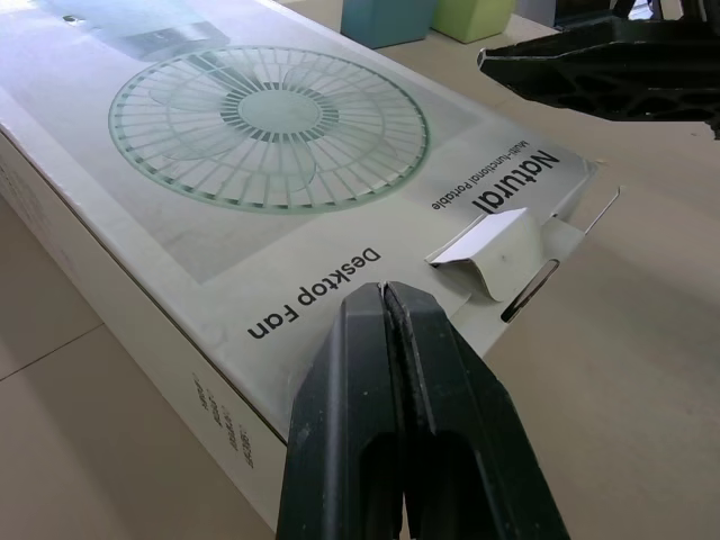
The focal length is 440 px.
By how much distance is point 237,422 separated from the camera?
0.107m

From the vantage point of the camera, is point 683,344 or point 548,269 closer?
point 548,269

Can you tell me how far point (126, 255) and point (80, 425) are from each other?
0.085m

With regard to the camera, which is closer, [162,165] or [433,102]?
[162,165]

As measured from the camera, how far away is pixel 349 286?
0.115 meters

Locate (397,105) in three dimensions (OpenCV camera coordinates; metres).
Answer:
(0.016, -0.067, 0.179)

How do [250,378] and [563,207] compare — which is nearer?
[250,378]

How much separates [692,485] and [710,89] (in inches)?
5.84

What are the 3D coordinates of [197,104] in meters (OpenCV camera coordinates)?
(-0.059, -0.061, 0.161)

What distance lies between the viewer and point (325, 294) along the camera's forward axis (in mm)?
112

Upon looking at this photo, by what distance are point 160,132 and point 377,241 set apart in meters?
0.084

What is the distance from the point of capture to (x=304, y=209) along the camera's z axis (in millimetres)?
131

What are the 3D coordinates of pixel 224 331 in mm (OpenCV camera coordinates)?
(-30, 14, 101)

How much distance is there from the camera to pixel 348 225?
0.128m

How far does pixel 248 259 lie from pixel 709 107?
0.148m

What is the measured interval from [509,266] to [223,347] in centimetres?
7.9

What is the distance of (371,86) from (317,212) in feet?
0.279

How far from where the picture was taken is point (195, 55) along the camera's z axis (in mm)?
184

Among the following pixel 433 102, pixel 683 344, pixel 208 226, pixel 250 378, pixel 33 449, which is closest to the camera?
pixel 250 378

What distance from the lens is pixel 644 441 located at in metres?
0.182

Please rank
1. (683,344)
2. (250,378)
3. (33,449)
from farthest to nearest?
(683,344)
(33,449)
(250,378)

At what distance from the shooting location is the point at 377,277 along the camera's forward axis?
0.118 metres

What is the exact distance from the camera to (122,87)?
0.159 metres
